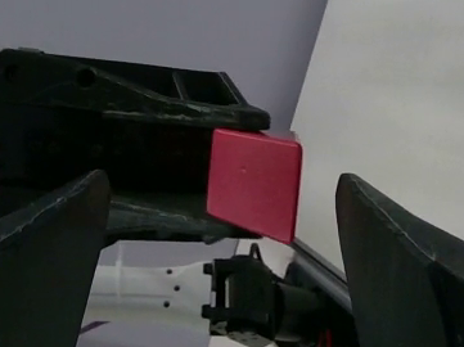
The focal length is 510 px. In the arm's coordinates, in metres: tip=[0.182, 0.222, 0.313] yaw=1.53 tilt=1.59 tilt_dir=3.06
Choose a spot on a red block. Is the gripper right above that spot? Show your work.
Red block: at (252, 193)
Spot straight below the gripper: (247, 191)
Offset right in the image ≈ 0.001 m
Offset up in the image ≈ 0.000 m
Image right, in the arm's axes = (cos(yaw), sin(yaw)) = (cos(1.53), sin(1.53)) = (0.041, 0.999)
Image up, in the arm's axes = (-sin(yaw), cos(yaw)) = (-0.999, 0.041)
Move = offset right × image right + offset up × image up = 0.001 × (0.041, 0.999) + 0.000 × (-0.999, 0.041) = (0.000, 0.001) m
New position = tip + move = (0.182, 0.222) + (0.000, 0.001) = (0.182, 0.223) m
Length of the move = √(0.000² + 0.001²) = 0.001 m
Lined up (within 0.02 m)? 0.001 < 0.02, so yes
